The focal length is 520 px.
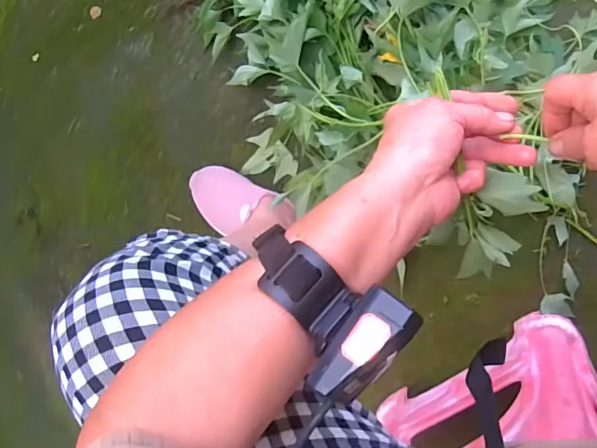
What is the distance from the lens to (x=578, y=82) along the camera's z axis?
0.281 m

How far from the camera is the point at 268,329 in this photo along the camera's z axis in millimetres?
283

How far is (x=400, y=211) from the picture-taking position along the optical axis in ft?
1.025

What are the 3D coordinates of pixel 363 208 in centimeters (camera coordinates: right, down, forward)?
(3.8, -0.9, 30.8)

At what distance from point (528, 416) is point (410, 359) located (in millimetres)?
295

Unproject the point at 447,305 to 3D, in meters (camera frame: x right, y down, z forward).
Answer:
(0.218, 0.119, 0.736)

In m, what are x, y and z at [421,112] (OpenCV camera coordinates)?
(0.078, -0.076, 0.336)

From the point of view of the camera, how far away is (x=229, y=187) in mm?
787

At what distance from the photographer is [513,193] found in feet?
1.236

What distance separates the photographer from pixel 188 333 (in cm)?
28.2

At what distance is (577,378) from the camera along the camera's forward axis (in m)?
0.541

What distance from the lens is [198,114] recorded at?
86.3 centimetres

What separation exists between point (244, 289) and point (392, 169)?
0.114 m

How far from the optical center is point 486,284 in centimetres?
71.2

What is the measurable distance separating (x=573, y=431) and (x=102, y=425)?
1.431 ft
